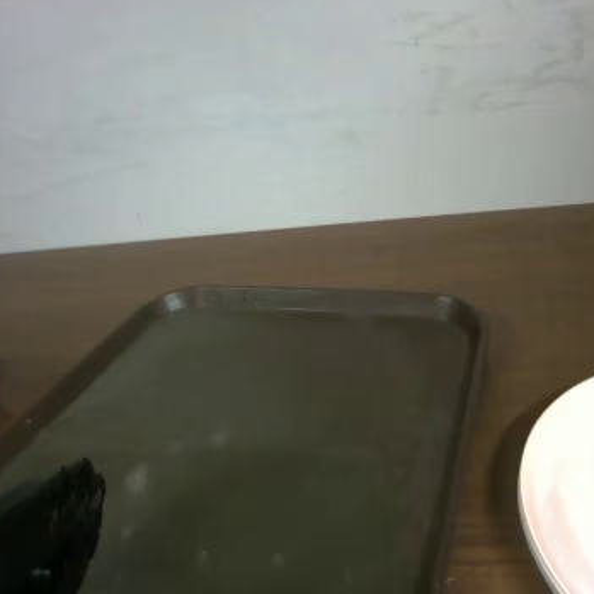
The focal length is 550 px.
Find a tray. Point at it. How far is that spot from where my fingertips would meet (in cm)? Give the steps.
Where the fingertips would meet: pixel (359, 488), depth ~ 9.5 cm
Tray: pixel (266, 409), depth ~ 37.3 cm
Forward = object depth - fingertip depth = 37.3 - 9.5 = 27.8 cm
Right of the fingertips ~ -6.4 cm
Down from the fingertips ~ 4.9 cm
Total distance = sqrt(forward**2 + right**2 + down**2) = sqrt(27.8**2 + (-6.4)**2 + 4.9**2) = 28.9 cm
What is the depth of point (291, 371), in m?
0.406
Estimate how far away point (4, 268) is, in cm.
65.2
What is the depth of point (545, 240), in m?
0.540
